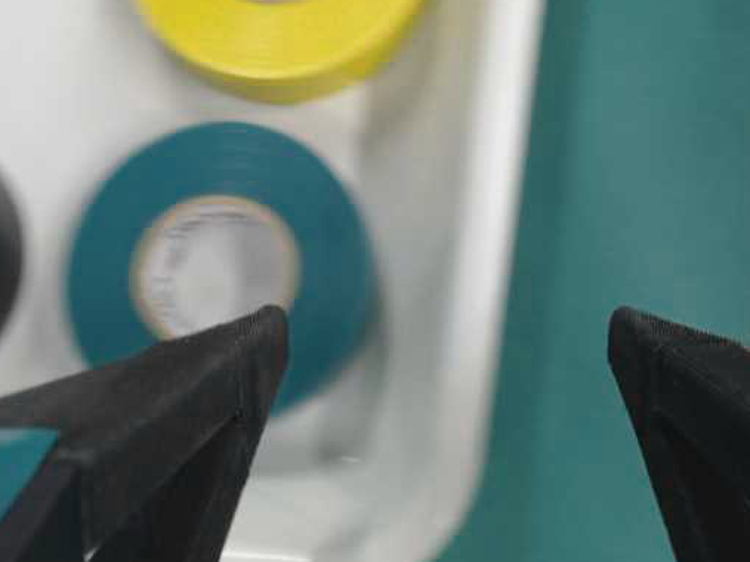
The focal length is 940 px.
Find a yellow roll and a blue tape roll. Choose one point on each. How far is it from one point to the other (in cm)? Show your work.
Yellow roll: pixel (296, 48), depth ≈ 22.2 cm
Blue tape roll: pixel (247, 161), depth ≈ 22.0 cm
Offset across the image ≈ 2.9 cm
Depth offset = 22.2 - 22.0 = 0.2 cm
Straight-line distance = √(offset across the image² + depth offset²) = √(2.9² + 0.2²) = 2.9 cm
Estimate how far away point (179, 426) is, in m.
0.117
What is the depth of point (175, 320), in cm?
22.5
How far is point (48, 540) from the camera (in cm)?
8.7
